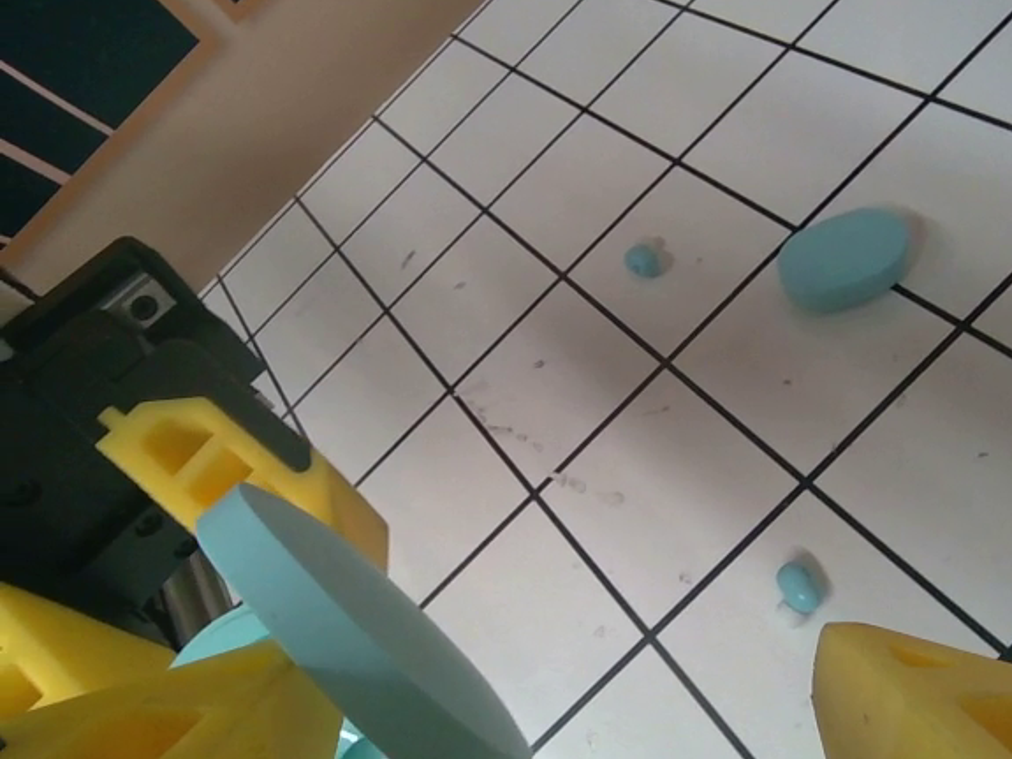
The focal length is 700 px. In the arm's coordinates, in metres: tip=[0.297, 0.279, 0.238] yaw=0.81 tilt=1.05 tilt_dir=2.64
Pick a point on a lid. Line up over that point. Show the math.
Lid: at (351, 657)
Where the gripper would land: (817, 755)
Gap right in the image ≈ -0.013 m
Gap up in the image ≈ -0.003 m
Image right, in the arm's axes = (cos(yaw), sin(yaw)) = (cos(0.81), sin(0.81)) = (0.689, 0.724)
Image up, in the arm's axes = (-sin(yaw), cos(yaw)) = (-0.724, 0.689)
Move = gap right × image right + gap up × image up = -0.013 × (0.689, 0.724) + (-0.003) × (-0.724, 0.689) = (-0.007, -0.011) m
New position = tip + move = (0.297, 0.279) + (-0.007, -0.011) = (0.290, 0.268) m
Distance to move = √((-0.007)² + (-0.011)²) = 0.013 m
Lined up to begin with (within 0.02 m)? 0.013 < 0.02, so yes
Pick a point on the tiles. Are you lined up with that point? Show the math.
Tiles: at (646, 257)
Where the gripper would land: (817, 755)
Gap right in the image ≈ -0.043 m
Gap up in the image ≈ 0.257 m
Image right, in the arm's axes = (cos(yaw), sin(yaw)) = (cos(0.81), sin(0.81)) = (0.689, 0.724)
Image up, in the arm's axes = (-sin(yaw), cos(yaw)) = (-0.724, 0.689)
Move = gap right × image right + gap up × image up = -0.043 × (0.689, 0.724) + 0.257 × (-0.724, 0.689) = (-0.216, 0.146) m
New position = tip + move = (0.297, 0.279) + (-0.216, 0.146) = (0.081, 0.425) m
Distance to move = √((-0.216)² + 0.146²) = 0.261 m
Lined up (within 0.02 m)? 0.261 ≥ 0.02, so no
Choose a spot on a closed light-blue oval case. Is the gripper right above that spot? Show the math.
Closed light-blue oval case: at (845, 257)
Where the gripper would land: (817, 755)
Gap right in the image ≈ 0.057 m
Gap up in the image ≈ 0.207 m
Image right, in the arm's axes = (cos(yaw), sin(yaw)) = (cos(0.81), sin(0.81)) = (0.689, 0.724)
Image up, in the arm's axes = (-sin(yaw), cos(yaw)) = (-0.724, 0.689)
Move = gap right × image right + gap up × image up = 0.057 × (0.689, 0.724) + 0.207 × (-0.724, 0.689) = (-0.111, 0.184) m
New position = tip + move = (0.297, 0.279) + (-0.111, 0.184) = (0.186, 0.463) m
Distance to move = √((-0.111)² + 0.184²) = 0.215 m
Lined up (within 0.02 m)? 0.215 ≥ 0.02, so no
